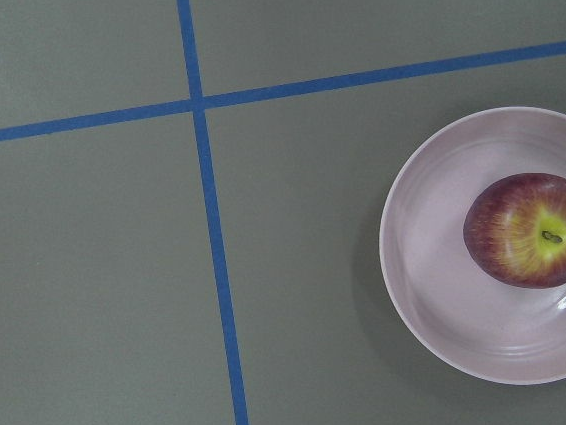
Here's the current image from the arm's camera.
### Depth reading at the spot at (230, 182)?
Depth: 373 millimetres.

### Is it more than 200 millimetres from the camera to the spot at (187, 60)?
yes

### Do you think the spot at (108, 141) or the spot at (500, 197) is closer to the camera?
That would be the spot at (500, 197).

### What's the distance to the spot at (406, 197) from the camera position?
Close to 353 millimetres.

### Need depth of the spot at (14, 334) from the camera.
I'd say 376 millimetres.

### how far away is the spot at (144, 393) from the camera in this shot
The camera is 368 millimetres from the spot at (144, 393).

### Work out how far the spot at (187, 60) is from the spot at (144, 393).
Estimated: 270 millimetres.

